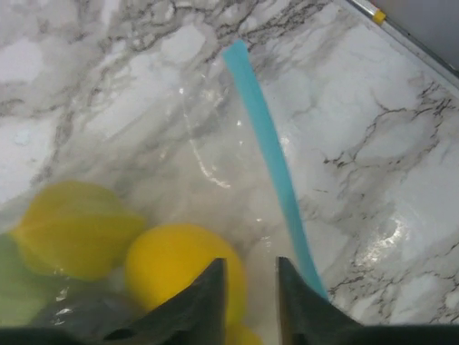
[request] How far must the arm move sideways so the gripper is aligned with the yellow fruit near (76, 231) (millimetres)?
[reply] 88 mm to the left
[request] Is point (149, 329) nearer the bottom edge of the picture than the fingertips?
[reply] Yes
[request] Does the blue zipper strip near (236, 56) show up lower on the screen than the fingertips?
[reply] No
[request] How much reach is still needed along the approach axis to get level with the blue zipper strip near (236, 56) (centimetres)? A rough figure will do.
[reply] 17 cm
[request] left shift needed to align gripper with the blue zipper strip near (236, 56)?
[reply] Yes
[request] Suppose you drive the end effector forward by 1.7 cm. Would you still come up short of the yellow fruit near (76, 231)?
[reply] Yes
